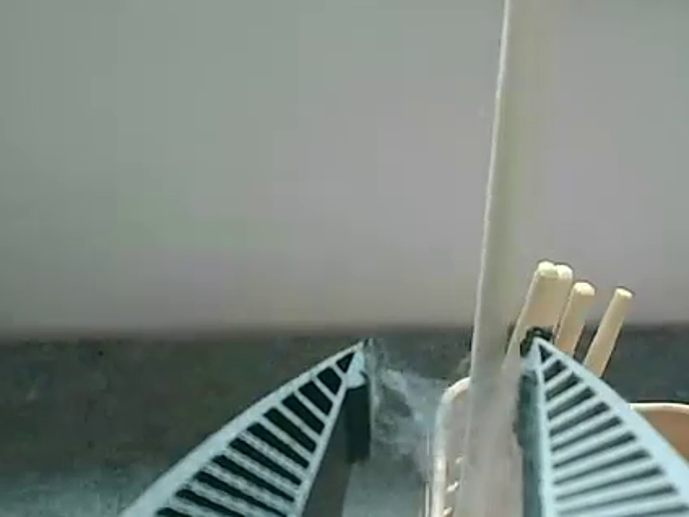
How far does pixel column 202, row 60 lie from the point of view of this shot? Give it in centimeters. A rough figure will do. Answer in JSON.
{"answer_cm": 31}
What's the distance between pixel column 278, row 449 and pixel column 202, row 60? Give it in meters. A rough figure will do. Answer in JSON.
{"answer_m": 0.23}
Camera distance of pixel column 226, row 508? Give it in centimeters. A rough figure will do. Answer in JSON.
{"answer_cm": 9}
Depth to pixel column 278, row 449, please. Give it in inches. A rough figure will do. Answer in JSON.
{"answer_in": 4}
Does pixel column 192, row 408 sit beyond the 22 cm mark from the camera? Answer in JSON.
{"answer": true}
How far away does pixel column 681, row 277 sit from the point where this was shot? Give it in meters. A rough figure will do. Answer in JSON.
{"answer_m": 0.43}
